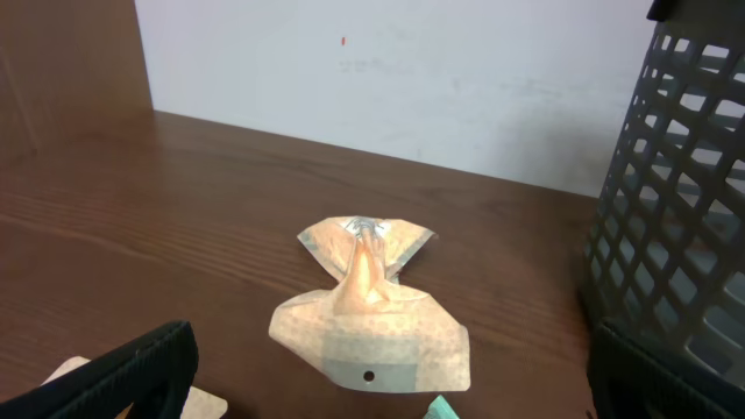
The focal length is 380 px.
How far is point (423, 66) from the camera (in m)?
0.548
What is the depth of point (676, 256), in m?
0.222
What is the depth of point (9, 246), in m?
0.348
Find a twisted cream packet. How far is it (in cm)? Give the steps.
Pixel: (370, 331)
Opposite edges: (279, 304), (439, 304)
Size in the image = 439 - 279 = 160 px
True size ≈ 11.9 cm
Depth = focal length · true size / size in the image = 380 · 11.9 / 160 = 28.3 cm
